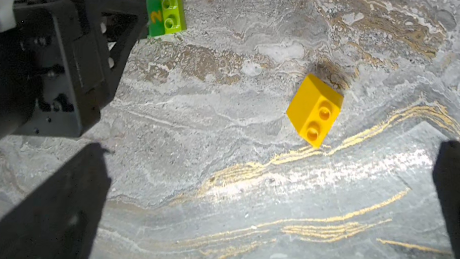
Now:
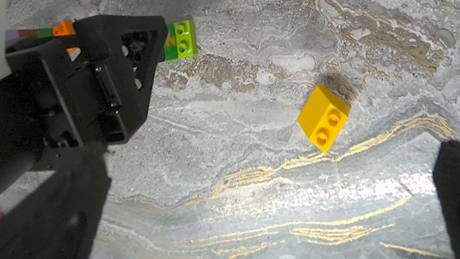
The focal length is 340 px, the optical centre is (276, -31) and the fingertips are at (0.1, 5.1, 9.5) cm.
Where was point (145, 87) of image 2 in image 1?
[117, 67]
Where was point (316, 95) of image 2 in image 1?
[306, 85]
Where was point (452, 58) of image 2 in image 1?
[452, 42]
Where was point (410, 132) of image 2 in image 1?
[407, 122]
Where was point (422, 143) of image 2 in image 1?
[421, 133]
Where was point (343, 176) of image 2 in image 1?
[337, 171]
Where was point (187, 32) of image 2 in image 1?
[174, 6]
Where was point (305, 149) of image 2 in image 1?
[296, 143]
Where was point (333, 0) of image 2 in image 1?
out of view
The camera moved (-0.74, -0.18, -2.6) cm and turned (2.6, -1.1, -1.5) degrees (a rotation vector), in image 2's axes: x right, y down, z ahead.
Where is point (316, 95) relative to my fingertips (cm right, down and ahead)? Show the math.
Same point in image 1: (306, 85)
Lens distortion: small
With the camera's turn undone = (306, 85) rotated by (-2.6, 1.1, 1.5) degrees = (310, 104)
Shift in y = 104 - 95 = 9 px, too small to triangulate
Depth by eye ~ 27.7 cm
Right of the camera ~ 3.3 cm
Down from the camera ~ 9.6 cm
Offset = (right, down, depth) - fingertips = (3.3, 9.6, 27.7) - (0.1, 5.1, 9.5) = (3.2, 4.5, 18.2) cm
Between the fingers? no
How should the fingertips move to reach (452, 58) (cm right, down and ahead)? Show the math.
Same point in image 1: (452, 42)
Lens distortion: small
With the camera's turn undone = (452, 42) rotated by (-2.6, 1.1, 1.5) degrees = (460, 64)
Shift in x = 460 - 452 = 8 px, too small to triangulate
Depth by eye ~ 26.5 cm
Right of the camera ~ 13.8 cm
Down from the camera ~ 6.5 cm
Offset = (right, down, depth) - fingertips = (13.8, 6.5, 26.5) - (0.1, 5.1, 9.5) = (13.7, 1.4, 17.0) cm
Between the fingers? no
